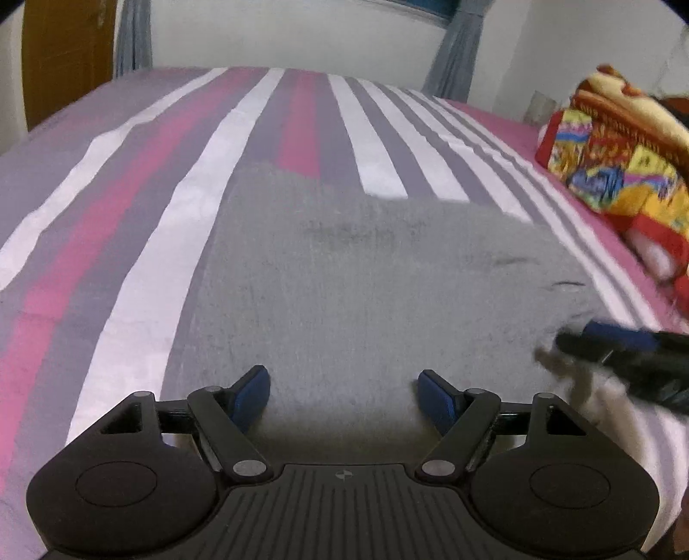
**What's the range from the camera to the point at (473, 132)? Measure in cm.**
~70.2cm

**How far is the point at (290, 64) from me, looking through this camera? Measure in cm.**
~140.5cm

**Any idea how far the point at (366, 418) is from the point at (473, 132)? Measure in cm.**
~80.5cm

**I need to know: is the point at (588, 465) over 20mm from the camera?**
yes

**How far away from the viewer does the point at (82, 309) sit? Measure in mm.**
~164mm

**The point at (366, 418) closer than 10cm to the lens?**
no

